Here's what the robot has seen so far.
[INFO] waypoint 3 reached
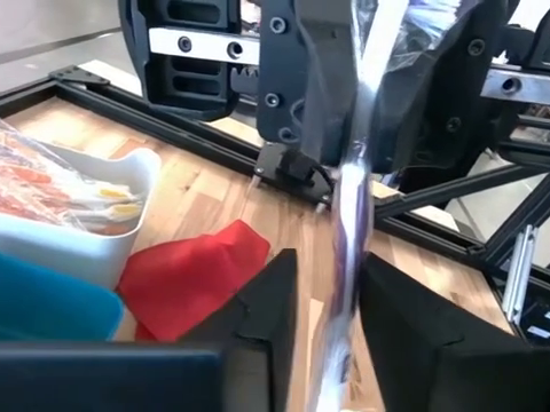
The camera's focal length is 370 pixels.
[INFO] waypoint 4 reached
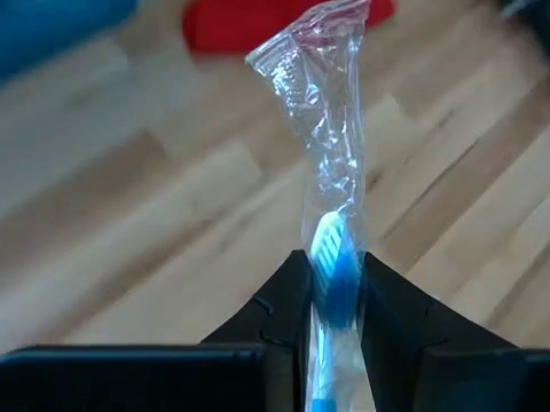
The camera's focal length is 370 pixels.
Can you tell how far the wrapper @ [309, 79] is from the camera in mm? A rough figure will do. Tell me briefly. The wrapper @ [309, 79] sits about 118 millimeters away.
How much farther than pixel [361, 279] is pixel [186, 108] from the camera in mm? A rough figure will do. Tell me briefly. Pixel [186, 108] is 193 millimeters farther back.
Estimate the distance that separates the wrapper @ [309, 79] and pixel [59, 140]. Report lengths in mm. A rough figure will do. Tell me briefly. Looks like 206 millimeters.
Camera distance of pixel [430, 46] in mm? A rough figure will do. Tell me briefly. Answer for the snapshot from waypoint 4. The depth is 349 millimeters.
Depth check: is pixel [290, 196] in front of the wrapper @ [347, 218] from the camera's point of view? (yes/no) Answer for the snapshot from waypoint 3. no
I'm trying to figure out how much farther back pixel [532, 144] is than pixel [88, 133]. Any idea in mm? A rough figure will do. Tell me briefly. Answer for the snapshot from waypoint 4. I'd say 112 millimeters.
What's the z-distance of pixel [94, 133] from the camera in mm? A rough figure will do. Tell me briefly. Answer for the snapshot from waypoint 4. It's about 260 millimeters away.
